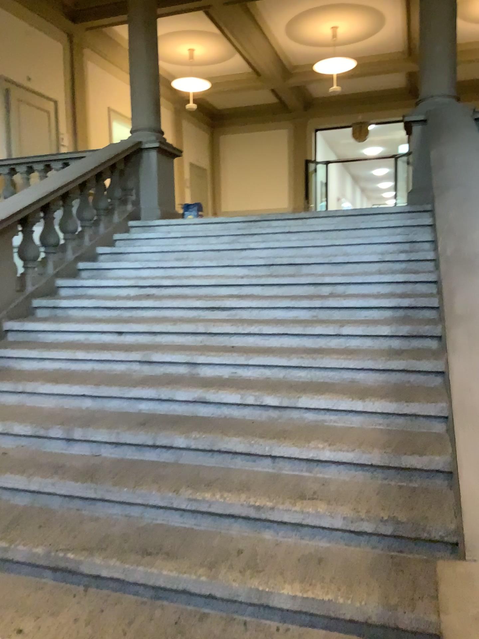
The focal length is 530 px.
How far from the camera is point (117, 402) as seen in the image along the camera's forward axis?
125 inches

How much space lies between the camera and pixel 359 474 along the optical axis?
240 centimetres

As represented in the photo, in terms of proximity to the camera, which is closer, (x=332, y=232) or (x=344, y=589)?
(x=344, y=589)

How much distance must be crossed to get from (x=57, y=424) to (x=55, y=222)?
239 centimetres

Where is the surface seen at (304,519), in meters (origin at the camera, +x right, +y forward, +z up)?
(0.27, 2.17, -0.84)

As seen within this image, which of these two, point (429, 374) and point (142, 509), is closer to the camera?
point (142, 509)

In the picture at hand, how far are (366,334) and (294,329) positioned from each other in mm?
481

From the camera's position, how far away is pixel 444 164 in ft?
11.5

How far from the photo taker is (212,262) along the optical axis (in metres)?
4.88

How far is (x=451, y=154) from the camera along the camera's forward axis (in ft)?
11.4

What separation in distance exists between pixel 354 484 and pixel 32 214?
11.6ft

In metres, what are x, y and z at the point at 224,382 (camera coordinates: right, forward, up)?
(-0.08, 3.20, -0.42)

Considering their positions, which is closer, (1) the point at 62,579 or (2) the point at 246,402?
(1) the point at 62,579

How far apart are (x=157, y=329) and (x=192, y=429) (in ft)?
3.87

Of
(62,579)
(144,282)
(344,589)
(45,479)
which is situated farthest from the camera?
(144,282)

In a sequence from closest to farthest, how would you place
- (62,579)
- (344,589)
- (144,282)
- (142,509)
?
(344,589)
(62,579)
(142,509)
(144,282)

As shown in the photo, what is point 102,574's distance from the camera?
6.98ft

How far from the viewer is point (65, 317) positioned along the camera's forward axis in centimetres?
427

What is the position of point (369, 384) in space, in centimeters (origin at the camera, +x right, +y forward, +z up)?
(72, 294, -40)

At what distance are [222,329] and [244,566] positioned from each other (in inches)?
74.0

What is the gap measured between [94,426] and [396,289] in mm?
2284

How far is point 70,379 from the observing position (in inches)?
135

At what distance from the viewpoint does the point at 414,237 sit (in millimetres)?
4559
